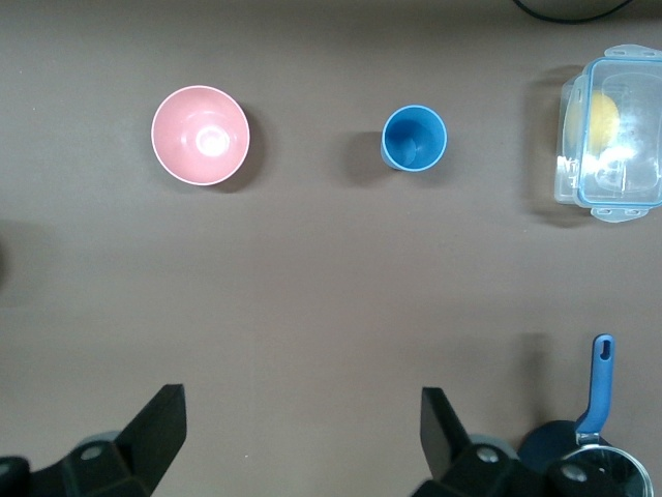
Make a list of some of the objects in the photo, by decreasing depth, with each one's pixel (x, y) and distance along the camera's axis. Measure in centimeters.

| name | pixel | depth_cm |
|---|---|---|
| blue cup | [414, 138] | 59.9 |
| pink bowl | [200, 135] | 58.7 |
| clear plastic container | [610, 143] | 56.4 |
| yellow lemon | [604, 115] | 55.8 |

